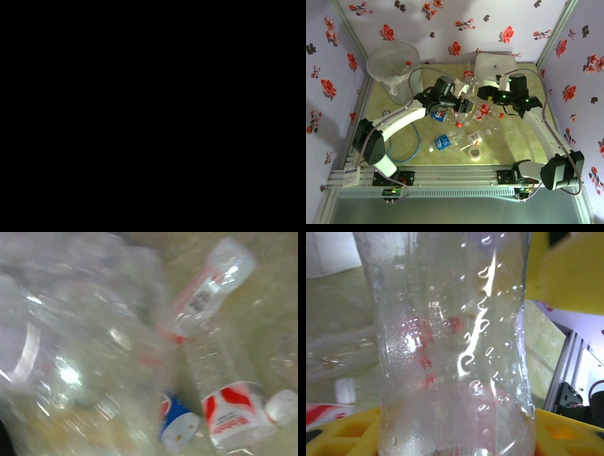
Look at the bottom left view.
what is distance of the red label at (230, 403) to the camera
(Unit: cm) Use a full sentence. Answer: The red label at (230, 403) has a depth from the camera of 28.7 cm.
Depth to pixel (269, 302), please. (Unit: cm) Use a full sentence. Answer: From the lens, pixel (269, 302) is about 35.9 cm away.
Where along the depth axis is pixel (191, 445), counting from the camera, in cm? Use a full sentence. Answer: The distance from the camera to pixel (191, 445) is 37.8 cm.
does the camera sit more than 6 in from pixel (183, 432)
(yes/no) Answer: yes
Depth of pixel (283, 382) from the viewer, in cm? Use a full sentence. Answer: Relative to the camera, pixel (283, 382) sits at a depth of 31.8 cm.
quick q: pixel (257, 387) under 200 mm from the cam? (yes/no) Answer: no
